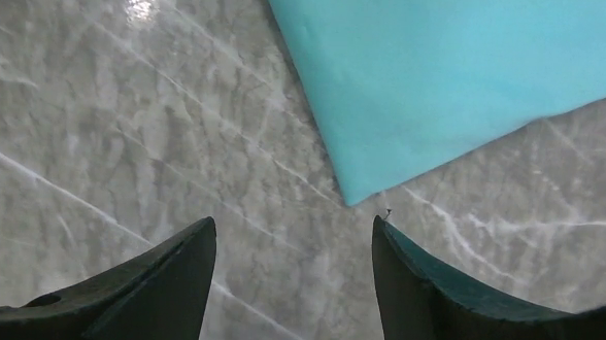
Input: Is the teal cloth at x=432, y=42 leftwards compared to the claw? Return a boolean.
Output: False
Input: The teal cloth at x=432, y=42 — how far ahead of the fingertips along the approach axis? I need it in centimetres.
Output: That'd be 9.8 centimetres.
